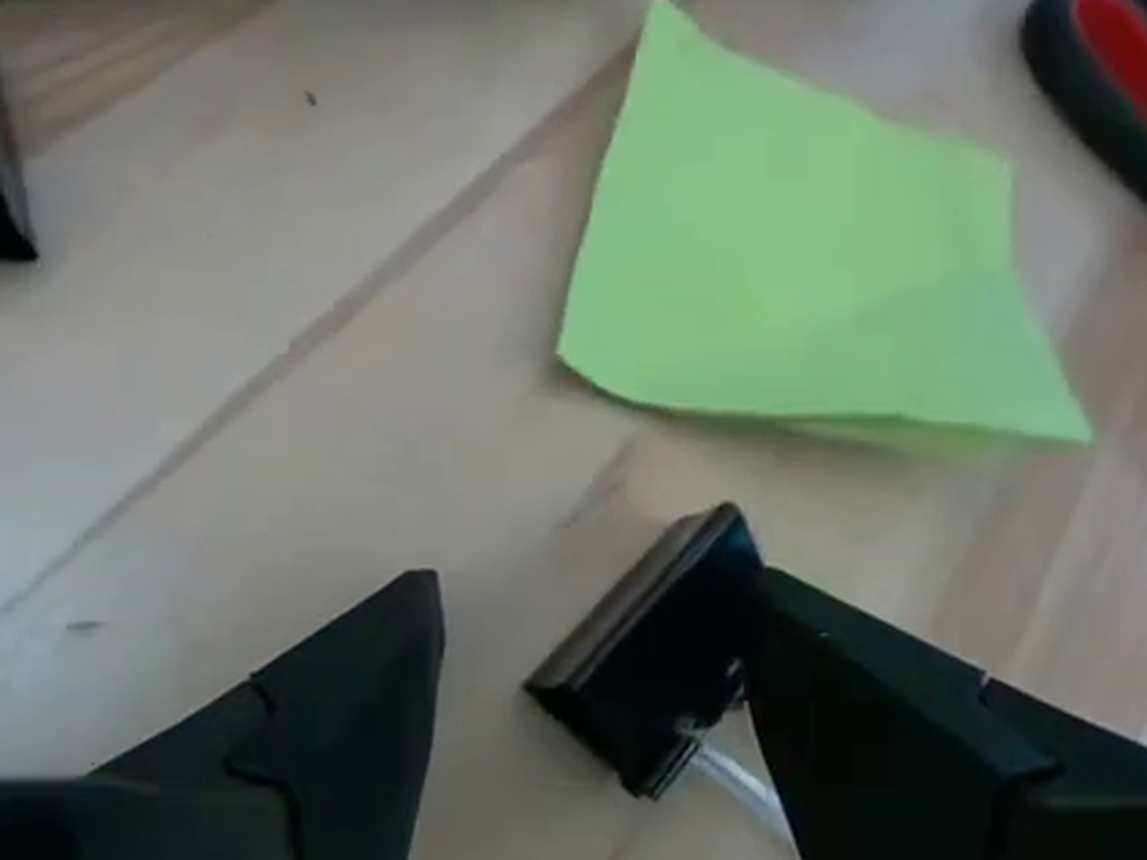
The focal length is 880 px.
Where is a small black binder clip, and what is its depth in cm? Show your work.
Pixel: (647, 653)
Edges: (585, 745), (759, 559)
Span in pixels = √((759 − 585)² + (745 − 559)²) = 255 px
Physical span ≈ 3.3 cm
Distance = focal length × physical span / span in pixels = 880 × 3.3 / 255 = 11.4 cm
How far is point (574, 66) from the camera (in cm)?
14.2
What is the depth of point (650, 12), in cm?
14.8
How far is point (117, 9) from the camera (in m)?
0.125
